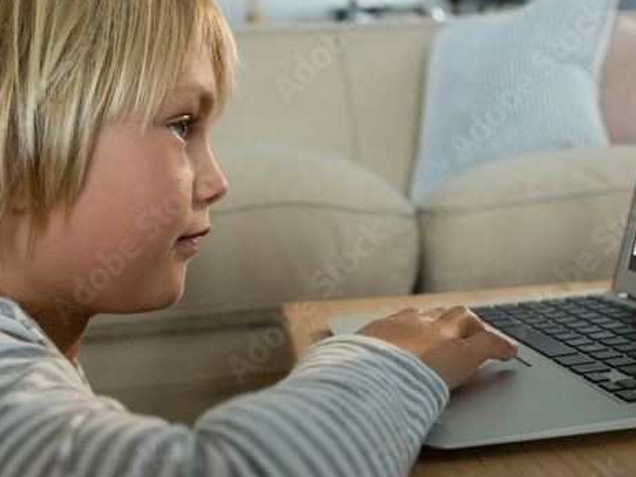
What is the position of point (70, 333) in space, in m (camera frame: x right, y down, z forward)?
(-0.18, 0.07, 0.67)

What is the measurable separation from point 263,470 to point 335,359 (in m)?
0.12

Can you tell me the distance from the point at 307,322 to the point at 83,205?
377 mm

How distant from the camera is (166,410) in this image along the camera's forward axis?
146cm

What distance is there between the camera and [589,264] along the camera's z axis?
1.43 m

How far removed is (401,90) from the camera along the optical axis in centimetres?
214

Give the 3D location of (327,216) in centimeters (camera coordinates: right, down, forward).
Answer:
(2, -4, 145)

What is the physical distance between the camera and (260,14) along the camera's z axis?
5997 mm

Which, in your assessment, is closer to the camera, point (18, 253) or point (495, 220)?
point (18, 253)

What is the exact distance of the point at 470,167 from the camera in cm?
185

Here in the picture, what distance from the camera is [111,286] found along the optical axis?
0.59 metres

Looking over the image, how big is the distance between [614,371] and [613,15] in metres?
1.56

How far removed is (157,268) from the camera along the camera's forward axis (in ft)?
2.00

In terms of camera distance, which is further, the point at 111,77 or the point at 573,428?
the point at 111,77

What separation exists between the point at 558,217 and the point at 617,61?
68cm

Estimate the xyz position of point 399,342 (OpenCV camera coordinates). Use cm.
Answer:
(5, 6, 50)

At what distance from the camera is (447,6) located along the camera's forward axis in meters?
6.25

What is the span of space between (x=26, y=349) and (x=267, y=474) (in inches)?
5.9

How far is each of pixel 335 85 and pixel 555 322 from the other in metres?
1.48

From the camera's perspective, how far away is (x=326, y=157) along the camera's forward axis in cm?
161

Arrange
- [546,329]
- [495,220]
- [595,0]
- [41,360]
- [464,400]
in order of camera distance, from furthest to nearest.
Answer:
1. [595,0]
2. [495,220]
3. [546,329]
4. [464,400]
5. [41,360]

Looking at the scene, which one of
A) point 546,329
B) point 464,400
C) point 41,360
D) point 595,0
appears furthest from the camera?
point 595,0

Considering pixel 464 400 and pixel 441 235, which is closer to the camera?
pixel 464 400
